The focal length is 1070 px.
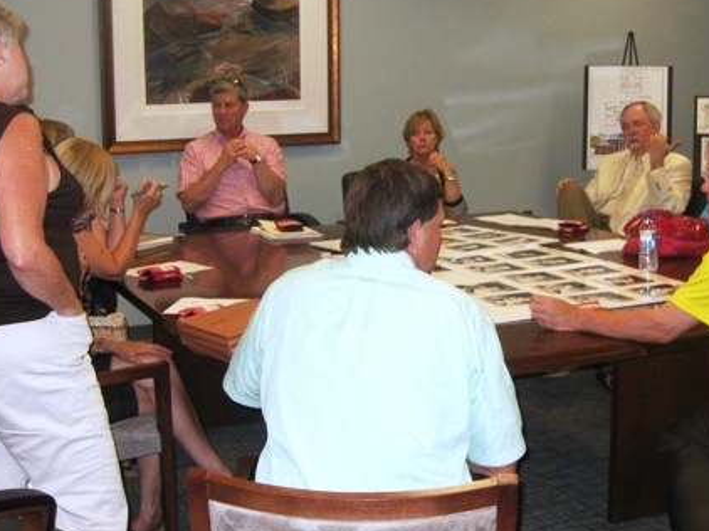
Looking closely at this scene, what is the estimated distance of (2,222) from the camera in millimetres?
1984

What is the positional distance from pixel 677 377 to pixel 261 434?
5.30 ft

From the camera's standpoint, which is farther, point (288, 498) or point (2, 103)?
point (2, 103)

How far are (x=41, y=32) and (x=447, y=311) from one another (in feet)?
13.1

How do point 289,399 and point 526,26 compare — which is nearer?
point 289,399

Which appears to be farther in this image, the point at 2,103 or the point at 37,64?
the point at 37,64

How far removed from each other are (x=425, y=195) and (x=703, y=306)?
42.7 inches

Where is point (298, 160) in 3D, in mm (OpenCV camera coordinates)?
(-305, -570, 5790)

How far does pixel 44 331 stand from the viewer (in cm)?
210

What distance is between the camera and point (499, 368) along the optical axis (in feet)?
5.97

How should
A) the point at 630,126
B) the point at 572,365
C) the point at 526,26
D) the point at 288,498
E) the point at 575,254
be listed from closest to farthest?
the point at 288,498 → the point at 572,365 → the point at 575,254 → the point at 630,126 → the point at 526,26

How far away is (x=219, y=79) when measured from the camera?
17.2ft

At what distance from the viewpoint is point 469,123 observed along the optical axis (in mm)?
6184

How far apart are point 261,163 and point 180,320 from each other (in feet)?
7.33

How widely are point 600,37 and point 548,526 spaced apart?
3947 millimetres

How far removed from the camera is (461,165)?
6.22 metres

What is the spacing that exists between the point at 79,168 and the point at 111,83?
2.50 metres

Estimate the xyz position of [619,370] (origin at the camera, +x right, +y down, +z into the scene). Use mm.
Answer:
(774, 307, 3126)

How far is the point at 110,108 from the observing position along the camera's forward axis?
17.4 feet

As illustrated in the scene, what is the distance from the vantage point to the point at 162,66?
5.38 meters

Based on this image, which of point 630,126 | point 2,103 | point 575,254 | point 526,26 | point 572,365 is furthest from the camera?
point 526,26

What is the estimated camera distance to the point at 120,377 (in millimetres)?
2727

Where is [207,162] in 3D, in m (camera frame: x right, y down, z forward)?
(-0.70, -0.49, 5.12)
